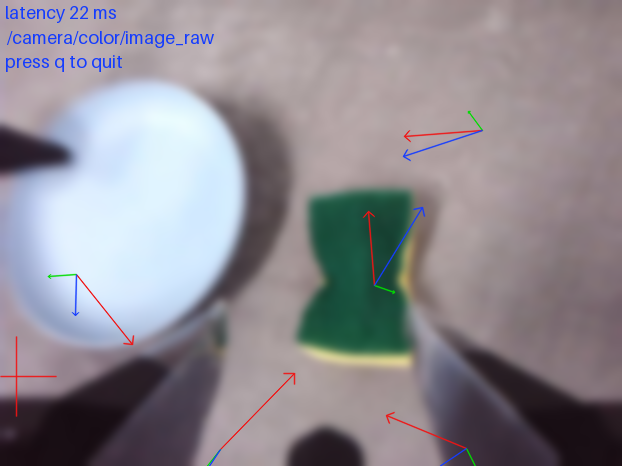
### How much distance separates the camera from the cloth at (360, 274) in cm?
about 25.9 centimetres

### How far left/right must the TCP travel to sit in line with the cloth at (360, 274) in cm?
right: 2.5 centimetres

